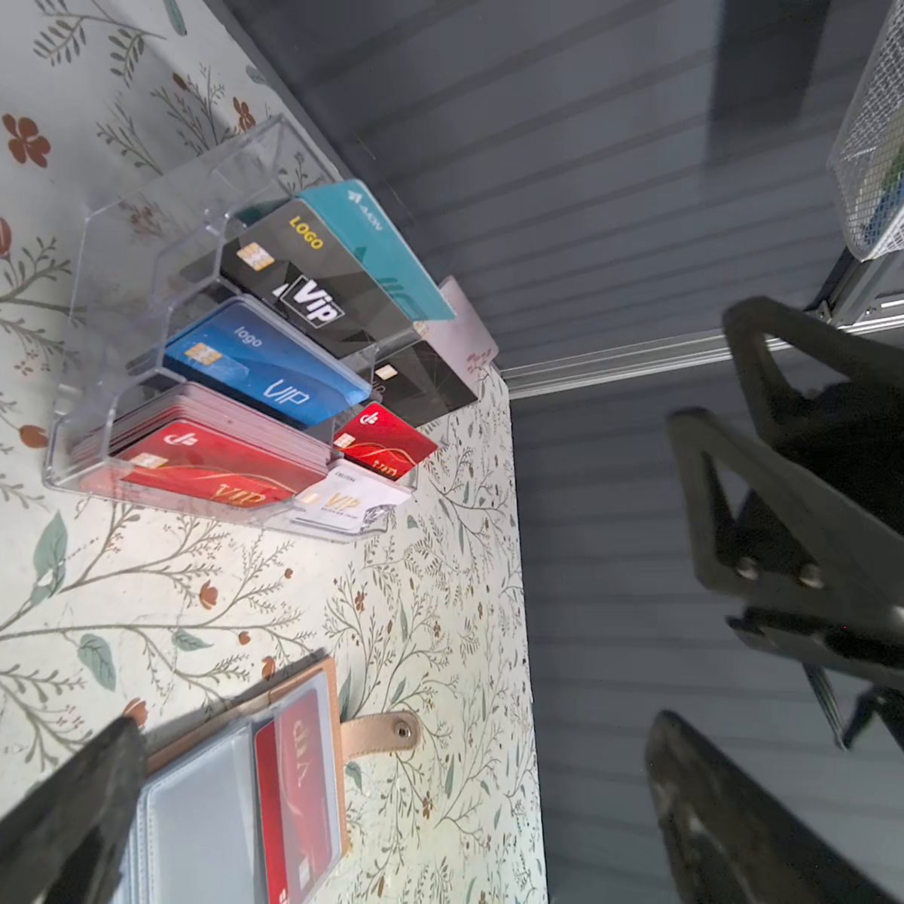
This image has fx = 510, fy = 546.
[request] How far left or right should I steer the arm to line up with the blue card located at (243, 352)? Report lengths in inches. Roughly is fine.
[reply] 2 in left
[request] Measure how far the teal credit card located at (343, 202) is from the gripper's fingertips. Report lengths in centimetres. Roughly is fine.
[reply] 15 cm
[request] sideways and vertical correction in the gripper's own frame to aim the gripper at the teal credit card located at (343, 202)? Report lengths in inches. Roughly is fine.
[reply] 1 in left; 3 in up
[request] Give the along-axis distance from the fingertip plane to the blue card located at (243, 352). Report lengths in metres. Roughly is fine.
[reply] 0.12 m
